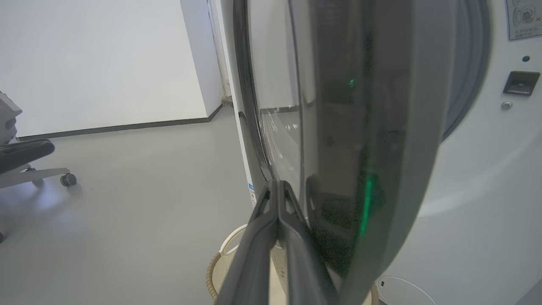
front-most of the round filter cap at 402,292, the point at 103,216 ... round filter cap at 402,292
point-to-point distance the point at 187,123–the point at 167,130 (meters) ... 0.163
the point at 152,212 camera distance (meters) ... 0.767
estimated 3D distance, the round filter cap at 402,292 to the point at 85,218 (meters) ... 1.027
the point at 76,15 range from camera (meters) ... 1.283
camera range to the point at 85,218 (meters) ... 0.770
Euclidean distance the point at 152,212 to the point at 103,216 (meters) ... 0.199
